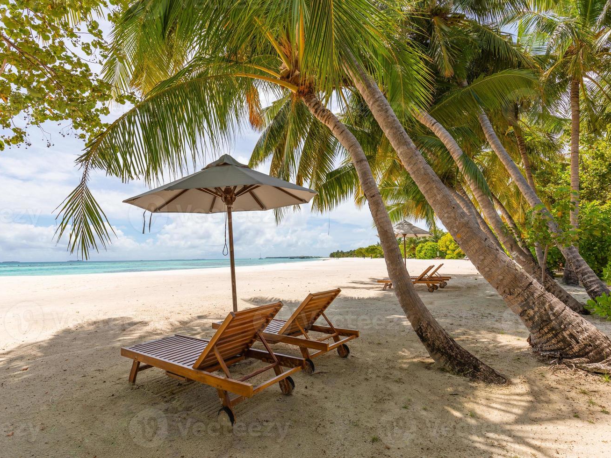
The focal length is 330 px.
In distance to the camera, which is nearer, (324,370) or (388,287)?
(324,370)

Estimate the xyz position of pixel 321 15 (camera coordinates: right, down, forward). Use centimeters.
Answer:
(12, -155, 238)

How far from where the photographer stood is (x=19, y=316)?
6.90 metres

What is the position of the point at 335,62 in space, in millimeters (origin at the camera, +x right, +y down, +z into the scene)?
(226, -1240, 2451)

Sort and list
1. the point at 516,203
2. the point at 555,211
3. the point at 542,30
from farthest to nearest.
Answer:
the point at 516,203 → the point at 542,30 → the point at 555,211

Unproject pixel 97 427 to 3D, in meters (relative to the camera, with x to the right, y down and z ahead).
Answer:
(-1.70, 1.62, 2.69)

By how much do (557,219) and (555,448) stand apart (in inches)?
166

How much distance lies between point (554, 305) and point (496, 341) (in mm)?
1548

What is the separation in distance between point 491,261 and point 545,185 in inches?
786

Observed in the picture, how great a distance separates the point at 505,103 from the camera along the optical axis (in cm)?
834

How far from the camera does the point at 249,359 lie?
172 inches

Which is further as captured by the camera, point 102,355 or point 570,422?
point 102,355

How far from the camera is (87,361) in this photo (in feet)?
13.8

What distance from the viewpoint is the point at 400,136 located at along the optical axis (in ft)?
13.0

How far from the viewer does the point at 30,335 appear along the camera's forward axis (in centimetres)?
553

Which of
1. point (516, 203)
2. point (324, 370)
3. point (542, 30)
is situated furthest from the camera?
point (516, 203)

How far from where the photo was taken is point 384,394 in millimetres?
3260

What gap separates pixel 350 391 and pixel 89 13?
16.7ft

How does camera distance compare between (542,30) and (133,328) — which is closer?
(133,328)

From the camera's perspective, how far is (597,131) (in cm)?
1040

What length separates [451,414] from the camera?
9.44ft

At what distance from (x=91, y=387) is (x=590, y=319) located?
7667 millimetres

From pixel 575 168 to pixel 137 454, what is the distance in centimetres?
997
